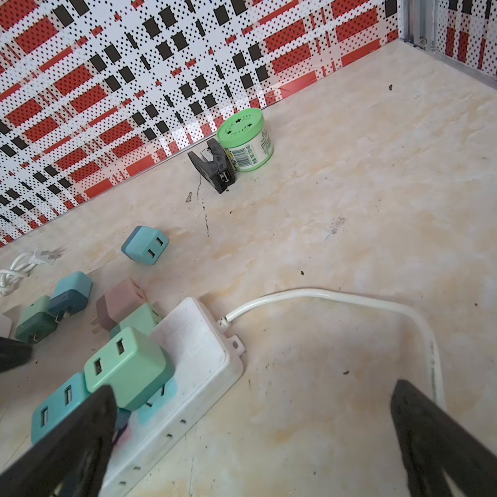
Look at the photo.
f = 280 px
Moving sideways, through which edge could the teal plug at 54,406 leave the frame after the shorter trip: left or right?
left

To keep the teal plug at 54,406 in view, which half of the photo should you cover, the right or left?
right

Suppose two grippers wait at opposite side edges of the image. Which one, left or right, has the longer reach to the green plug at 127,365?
right

